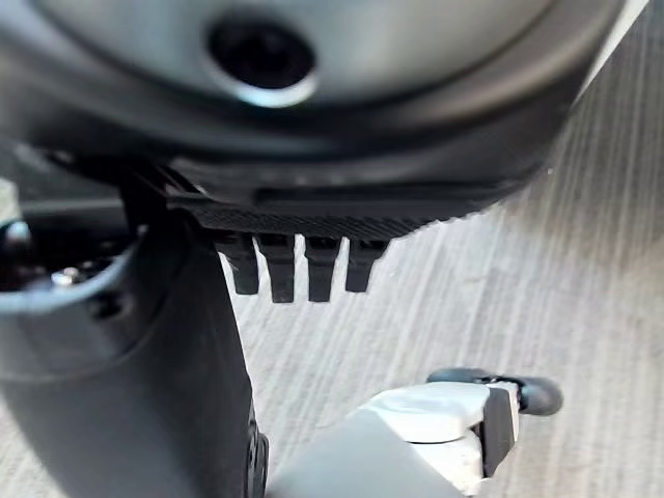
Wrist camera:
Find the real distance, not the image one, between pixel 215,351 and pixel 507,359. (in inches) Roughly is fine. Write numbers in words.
Twenty-three inches
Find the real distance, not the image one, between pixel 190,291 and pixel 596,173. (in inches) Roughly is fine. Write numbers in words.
Thirty-five inches
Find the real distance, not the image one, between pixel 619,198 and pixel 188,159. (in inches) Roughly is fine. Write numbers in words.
Thirty-five inches
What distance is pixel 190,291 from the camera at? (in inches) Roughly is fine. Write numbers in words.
Three inches
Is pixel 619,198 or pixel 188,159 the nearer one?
Pixel 188,159
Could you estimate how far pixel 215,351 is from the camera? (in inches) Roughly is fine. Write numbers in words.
Five inches
